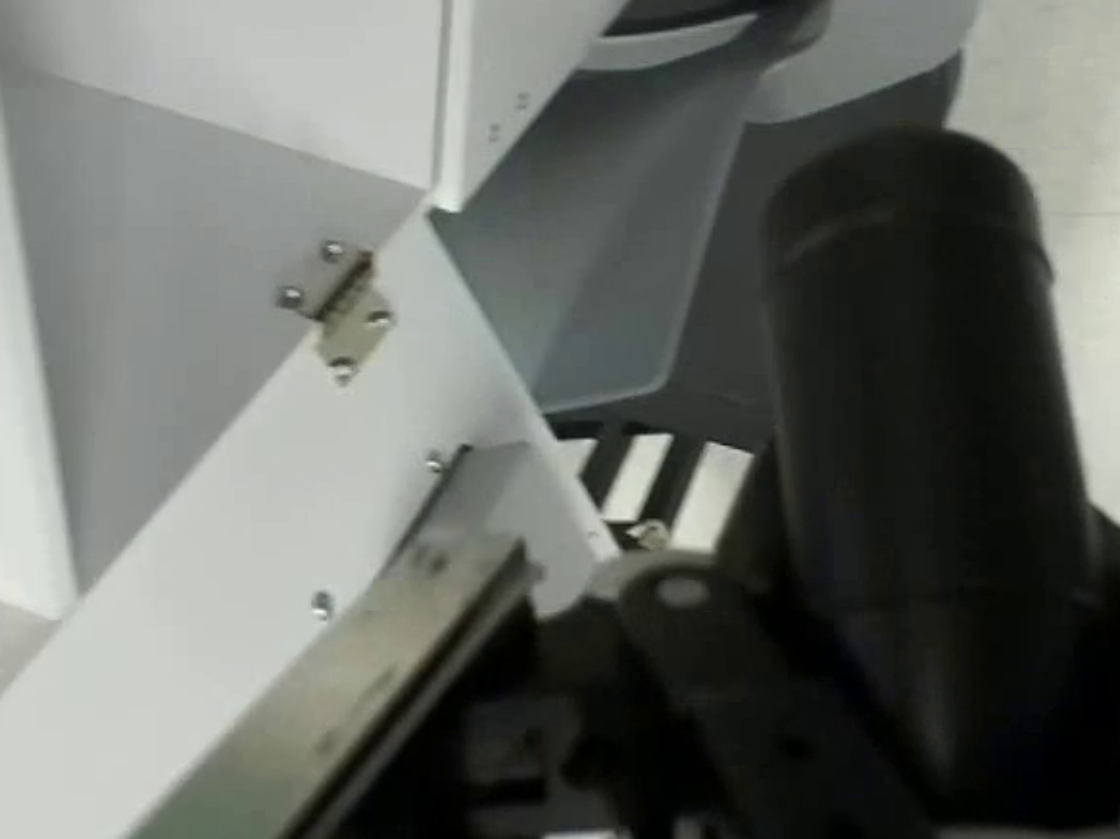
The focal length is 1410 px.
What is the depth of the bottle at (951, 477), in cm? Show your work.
Physical span ≈ 3.0 cm
Opposite edges: (782, 508), (1080, 455)
Apparent span = √((1080 - 782)² + (508 - 455)²) = 303 px
Depth = focal length × physical span / apparent span = 1410 × 3.0 / 303 = 14.0 cm
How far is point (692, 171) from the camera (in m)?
0.651
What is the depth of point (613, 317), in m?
0.613
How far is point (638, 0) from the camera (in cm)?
81.0
